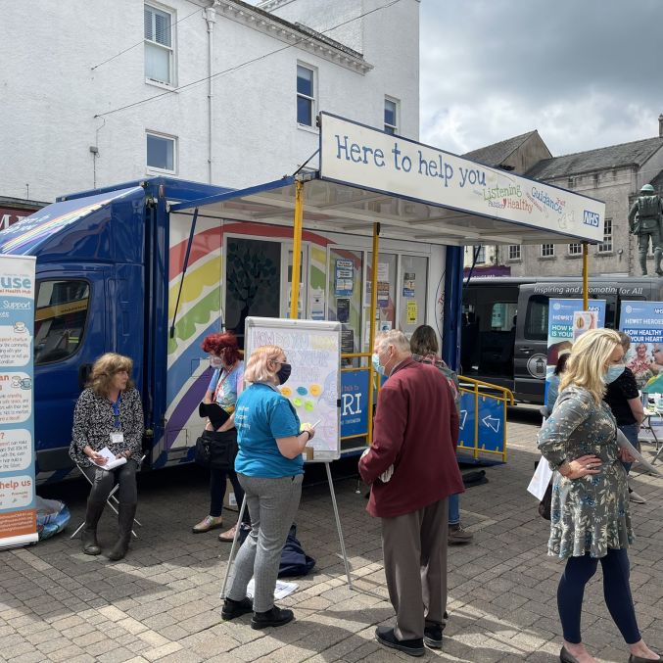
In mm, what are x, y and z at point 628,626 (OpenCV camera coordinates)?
(1476, 1466, 3381)

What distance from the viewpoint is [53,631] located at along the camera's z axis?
3.77 m

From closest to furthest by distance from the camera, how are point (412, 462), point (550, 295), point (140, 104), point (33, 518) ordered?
point (412, 462)
point (33, 518)
point (550, 295)
point (140, 104)

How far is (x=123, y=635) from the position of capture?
12.2 ft

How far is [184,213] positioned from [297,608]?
3.67m

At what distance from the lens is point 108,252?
19.4 ft

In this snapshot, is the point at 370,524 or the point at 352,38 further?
the point at 352,38

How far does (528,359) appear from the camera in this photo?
1152 cm

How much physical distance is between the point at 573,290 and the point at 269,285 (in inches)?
251

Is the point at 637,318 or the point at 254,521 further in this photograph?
the point at 637,318

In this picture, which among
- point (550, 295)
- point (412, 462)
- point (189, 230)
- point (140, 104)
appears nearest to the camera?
point (412, 462)

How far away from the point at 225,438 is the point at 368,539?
140 cm

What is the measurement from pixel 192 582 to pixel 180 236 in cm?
310

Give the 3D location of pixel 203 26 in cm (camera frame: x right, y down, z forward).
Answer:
(-280, -664, 1482)

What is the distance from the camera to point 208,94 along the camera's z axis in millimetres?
14930

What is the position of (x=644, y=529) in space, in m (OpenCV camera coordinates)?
(2.67, 1.68, 5.78)

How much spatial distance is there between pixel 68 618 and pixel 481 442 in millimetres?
5184

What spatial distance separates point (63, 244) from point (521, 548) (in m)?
4.46

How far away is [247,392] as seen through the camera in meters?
3.78

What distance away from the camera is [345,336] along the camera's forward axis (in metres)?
7.83

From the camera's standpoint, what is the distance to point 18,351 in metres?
5.08

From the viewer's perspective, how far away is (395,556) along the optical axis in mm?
3555
